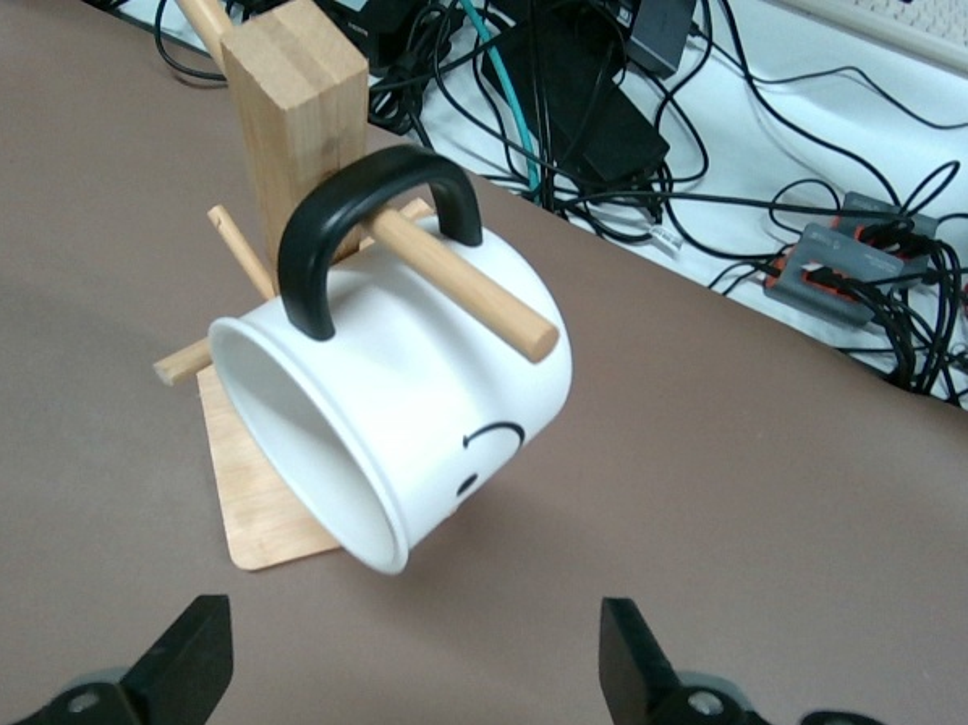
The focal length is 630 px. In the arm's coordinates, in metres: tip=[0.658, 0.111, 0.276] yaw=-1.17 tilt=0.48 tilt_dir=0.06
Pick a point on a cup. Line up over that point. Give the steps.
Cup: at (400, 415)
Spot straight below the gripper: (373, 633)
Gap right in the picture ≈ -0.007 m, ignoring height (the point only appears right of the landing spot because of the viewpoint)
Gap up in the picture ≈ 0.054 m
Picture right, in the arm's axes = (cos(yaw), sin(yaw)) = (cos(-1.17), sin(-1.17)) = (0.390, -0.921)
Picture up, in the arm's axes = (-sin(yaw), cos(yaw)) = (0.921, 0.390)
Move = gap right × picture right + gap up × picture up = -0.007 × (0.390, -0.921) + 0.054 × (0.921, 0.390) = (0.047, 0.028) m
New position = tip + move = (0.658, 0.111) + (0.047, 0.028) = (0.705, 0.139) m
Distance to move = √(0.047² + 0.028²) = 0.055 m
Lined up to begin with (within 0.02 m)? 0.055 ≥ 0.02, so no
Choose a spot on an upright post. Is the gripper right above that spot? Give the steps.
Upright post: at (297, 99)
Spot straight below the gripper: (373, 633)
Gap right in the picture ≈ -0.034 m
Gap up in the picture ≈ 0.111 m
Picture right, in the arm's axes = (cos(yaw), sin(yaw)) = (cos(-1.17), sin(-1.17)) = (0.390, -0.921)
Picture up, in the arm's axes = (-sin(yaw), cos(yaw)) = (0.921, 0.390)
Move = gap right × picture right + gap up × picture up = -0.034 × (0.390, -0.921) + 0.111 × (0.921, 0.390) = (0.089, 0.075) m
New position = tip + move = (0.658, 0.111) + (0.089, 0.075) = (0.747, 0.186) m
Distance to move = √(0.089² + 0.075²) = 0.116 m
Lined up (within 0.02 m)? 0.116 ≥ 0.02, so no
